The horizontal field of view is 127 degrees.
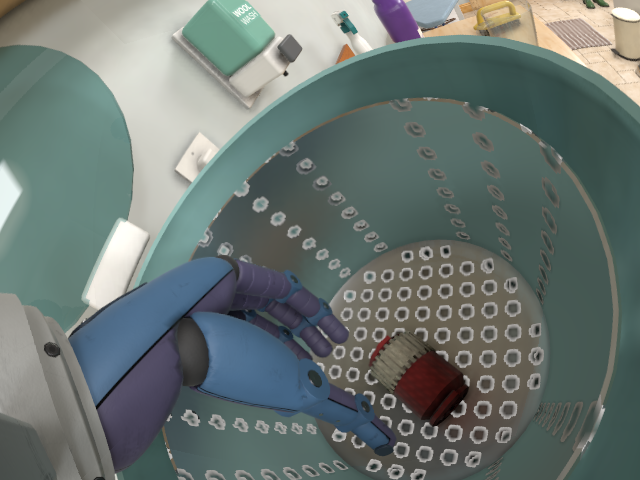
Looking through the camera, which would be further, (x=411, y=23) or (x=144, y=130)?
(x=411, y=23)

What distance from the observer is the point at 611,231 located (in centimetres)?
8.8

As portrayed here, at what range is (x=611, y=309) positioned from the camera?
4.9cm

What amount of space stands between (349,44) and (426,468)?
50.91 inches

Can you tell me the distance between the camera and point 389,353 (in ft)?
0.701

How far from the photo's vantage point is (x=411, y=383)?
0.191m

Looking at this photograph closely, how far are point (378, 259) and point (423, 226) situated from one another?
0.070 m

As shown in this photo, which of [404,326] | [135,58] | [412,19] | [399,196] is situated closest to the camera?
[399,196]

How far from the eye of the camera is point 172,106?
1.300 feet

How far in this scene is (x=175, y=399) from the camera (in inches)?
2.54

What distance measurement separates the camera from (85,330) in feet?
0.186

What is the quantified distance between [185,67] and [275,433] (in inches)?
21.87

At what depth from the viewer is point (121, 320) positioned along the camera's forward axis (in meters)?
0.063

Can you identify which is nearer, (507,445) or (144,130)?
(507,445)

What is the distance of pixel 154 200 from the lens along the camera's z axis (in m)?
0.366

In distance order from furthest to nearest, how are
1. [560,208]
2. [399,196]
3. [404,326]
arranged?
[404,326]
[399,196]
[560,208]

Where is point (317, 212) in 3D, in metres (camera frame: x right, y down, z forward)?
(-0.002, -0.025, 0.259)

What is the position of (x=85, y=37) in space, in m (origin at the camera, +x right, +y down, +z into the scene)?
(-0.360, -0.311, 0.260)

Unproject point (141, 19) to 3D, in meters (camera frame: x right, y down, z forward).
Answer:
(-0.316, -0.390, 0.336)

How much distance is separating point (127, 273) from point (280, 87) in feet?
1.893

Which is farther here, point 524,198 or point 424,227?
point 424,227

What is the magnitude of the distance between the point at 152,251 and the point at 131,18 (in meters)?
0.452

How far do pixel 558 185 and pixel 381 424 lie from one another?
0.141 metres
